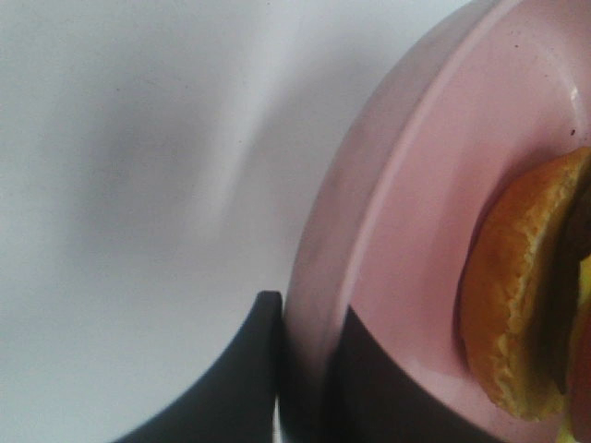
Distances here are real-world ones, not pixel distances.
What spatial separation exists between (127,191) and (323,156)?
3.81 inches

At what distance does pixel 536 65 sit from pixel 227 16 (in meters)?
0.117

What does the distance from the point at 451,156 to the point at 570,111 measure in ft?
0.184

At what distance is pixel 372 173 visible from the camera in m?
0.084

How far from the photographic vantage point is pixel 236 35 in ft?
0.631

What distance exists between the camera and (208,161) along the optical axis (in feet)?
0.624

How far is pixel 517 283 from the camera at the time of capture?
0.457 feet

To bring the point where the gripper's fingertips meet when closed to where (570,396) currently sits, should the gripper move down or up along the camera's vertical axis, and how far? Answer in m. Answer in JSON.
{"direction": "down", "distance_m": 0.023}

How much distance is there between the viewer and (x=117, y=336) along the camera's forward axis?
0.176 m

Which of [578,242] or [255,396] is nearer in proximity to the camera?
[255,396]

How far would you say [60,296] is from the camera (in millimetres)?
162

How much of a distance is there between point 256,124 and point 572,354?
5.60 inches

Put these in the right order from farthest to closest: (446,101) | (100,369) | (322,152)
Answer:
(322,152) > (100,369) > (446,101)

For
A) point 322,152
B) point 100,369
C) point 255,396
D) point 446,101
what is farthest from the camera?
point 322,152

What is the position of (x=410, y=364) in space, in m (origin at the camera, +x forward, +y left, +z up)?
(0.143, -0.035, -0.049)

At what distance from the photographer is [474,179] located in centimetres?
14.8

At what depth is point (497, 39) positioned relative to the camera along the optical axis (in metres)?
0.133

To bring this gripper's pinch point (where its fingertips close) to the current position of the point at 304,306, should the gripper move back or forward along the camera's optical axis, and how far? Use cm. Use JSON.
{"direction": "back", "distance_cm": 3.0}

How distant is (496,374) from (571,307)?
0.030m

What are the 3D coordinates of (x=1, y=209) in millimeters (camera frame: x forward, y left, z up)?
(148, 94, -2)

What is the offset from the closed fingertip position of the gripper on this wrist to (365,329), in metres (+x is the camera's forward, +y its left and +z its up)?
(-0.023, -0.014, 0.005)

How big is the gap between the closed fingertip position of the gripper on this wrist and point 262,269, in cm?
9.4

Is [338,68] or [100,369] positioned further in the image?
[338,68]

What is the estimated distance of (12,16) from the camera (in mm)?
144

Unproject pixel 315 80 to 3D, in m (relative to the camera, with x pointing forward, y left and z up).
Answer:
(0.220, -0.009, 0.059)

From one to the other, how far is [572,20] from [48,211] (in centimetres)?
17.9

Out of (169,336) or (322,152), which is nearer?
(169,336)
